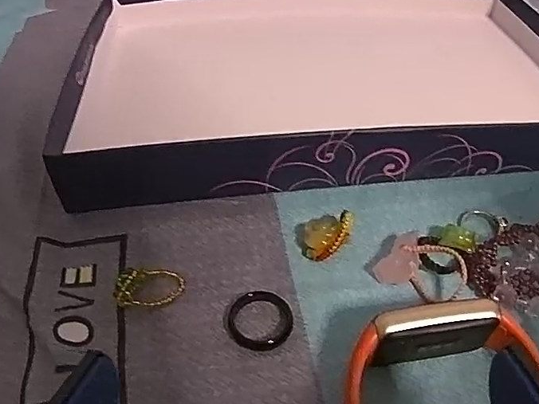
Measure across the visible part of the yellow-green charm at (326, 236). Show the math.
True size ≈ 2.1 cm
Endpoints: (298, 245), (351, 229)
Size in pixels = sqrt((351 - 298)^2 + (245 - 229)^2) = 55 px
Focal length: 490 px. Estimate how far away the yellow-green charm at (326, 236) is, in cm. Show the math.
Distance from the camera = focal length * true size / size in pixels = 490 * 2.1 / 55 = 18.7 cm
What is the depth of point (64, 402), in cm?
8.1
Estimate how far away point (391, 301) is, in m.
0.173
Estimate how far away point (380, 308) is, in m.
0.170
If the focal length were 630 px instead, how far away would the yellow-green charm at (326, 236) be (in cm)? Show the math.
Distance from the camera = focal length * true size / size in pixels = 630 * 2.1 / 55 = 24.1 cm
